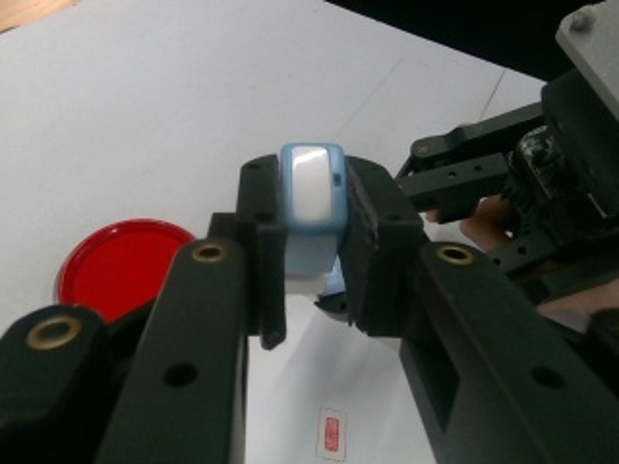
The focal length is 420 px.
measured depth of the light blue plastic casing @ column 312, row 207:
10.4 cm.
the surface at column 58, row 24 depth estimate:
37.3 cm.
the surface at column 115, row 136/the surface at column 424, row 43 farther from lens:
The surface at column 424, row 43.
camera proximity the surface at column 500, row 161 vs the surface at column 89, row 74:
The surface at column 500, row 161.
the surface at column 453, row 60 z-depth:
43.9 cm.
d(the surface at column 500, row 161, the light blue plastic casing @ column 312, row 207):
10.3 cm.
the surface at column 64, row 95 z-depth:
31.0 cm.
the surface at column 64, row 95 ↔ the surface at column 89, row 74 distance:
3.4 cm.
